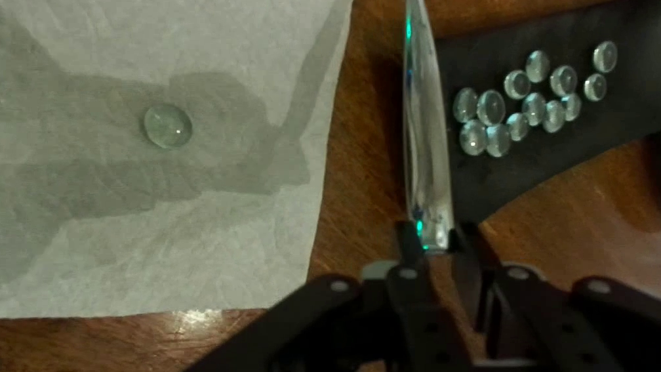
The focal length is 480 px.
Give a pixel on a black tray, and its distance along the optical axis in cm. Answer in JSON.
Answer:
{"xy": [637, 23], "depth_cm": 32.5}

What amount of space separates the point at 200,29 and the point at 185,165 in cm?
5.6

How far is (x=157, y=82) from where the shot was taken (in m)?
0.19

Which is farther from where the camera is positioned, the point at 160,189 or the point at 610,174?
the point at 610,174

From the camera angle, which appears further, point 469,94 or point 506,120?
point 506,120

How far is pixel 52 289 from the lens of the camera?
177 mm

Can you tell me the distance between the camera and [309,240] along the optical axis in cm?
23.5

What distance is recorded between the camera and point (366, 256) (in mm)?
255

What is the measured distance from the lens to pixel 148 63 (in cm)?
19.0

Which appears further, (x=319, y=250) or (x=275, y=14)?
(x=319, y=250)

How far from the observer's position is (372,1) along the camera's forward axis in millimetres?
245

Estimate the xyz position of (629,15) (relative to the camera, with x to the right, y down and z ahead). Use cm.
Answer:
(20.1, -11.5, 32.2)

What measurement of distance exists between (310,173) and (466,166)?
9.3 centimetres

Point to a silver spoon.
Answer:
[427,130]

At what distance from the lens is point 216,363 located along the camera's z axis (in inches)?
3.64

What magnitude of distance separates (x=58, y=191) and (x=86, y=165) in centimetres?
1.3

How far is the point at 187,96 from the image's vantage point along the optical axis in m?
0.20

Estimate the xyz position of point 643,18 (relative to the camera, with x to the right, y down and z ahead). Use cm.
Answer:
(21.3, -11.4, 32.5)

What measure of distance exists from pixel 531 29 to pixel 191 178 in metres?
0.21
